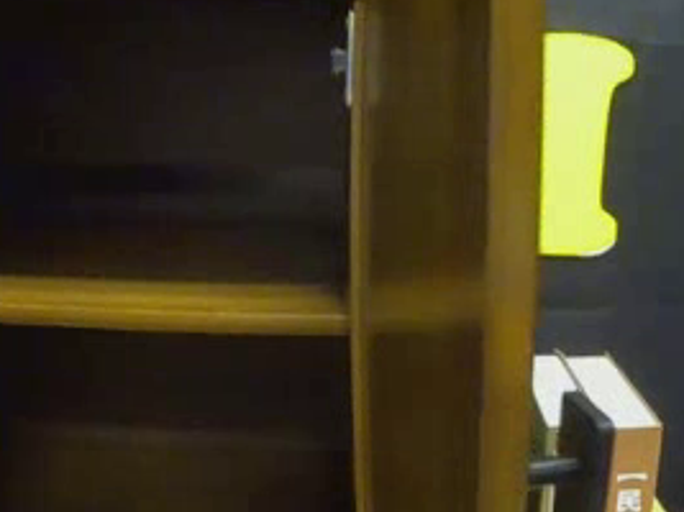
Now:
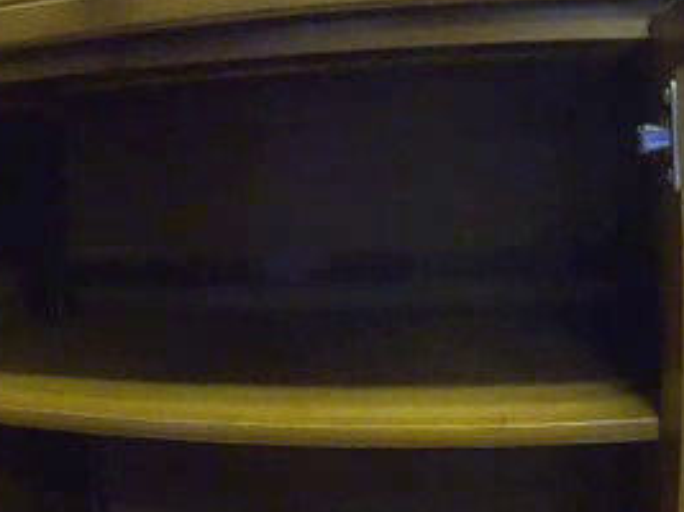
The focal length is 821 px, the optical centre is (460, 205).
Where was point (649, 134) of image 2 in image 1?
[337, 58]
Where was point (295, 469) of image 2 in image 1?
[77, 375]
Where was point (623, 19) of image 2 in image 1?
out of view
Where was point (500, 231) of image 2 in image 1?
[266, 154]
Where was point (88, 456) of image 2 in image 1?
out of view
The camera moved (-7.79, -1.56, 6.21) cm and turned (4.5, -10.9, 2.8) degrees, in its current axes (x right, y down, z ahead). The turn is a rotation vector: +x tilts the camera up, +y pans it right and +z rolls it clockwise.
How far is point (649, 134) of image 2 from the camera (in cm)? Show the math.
In image 1: (337, 58)
Lens distortion: too large to triangulate
Depth by eye ~ 39.2 cm
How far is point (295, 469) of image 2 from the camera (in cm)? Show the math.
In image 1: (77, 375)
Lens distortion: too large to triangulate
Depth by eye ~ 80.3 cm
